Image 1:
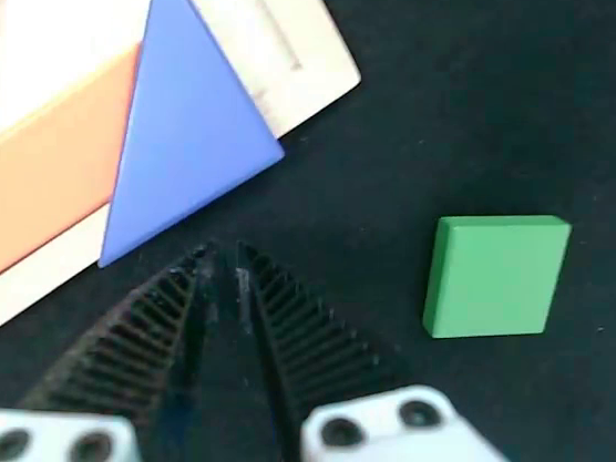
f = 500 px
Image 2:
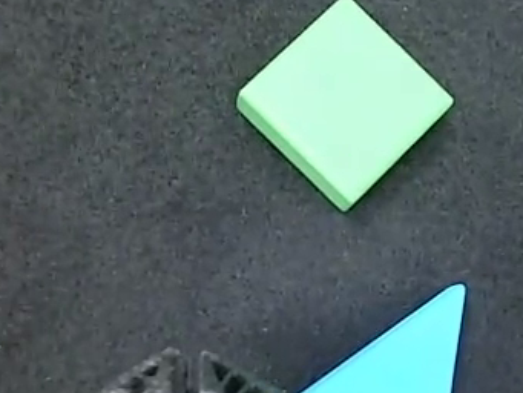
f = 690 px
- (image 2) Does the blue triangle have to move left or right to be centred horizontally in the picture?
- Left
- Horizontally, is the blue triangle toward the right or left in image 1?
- Left
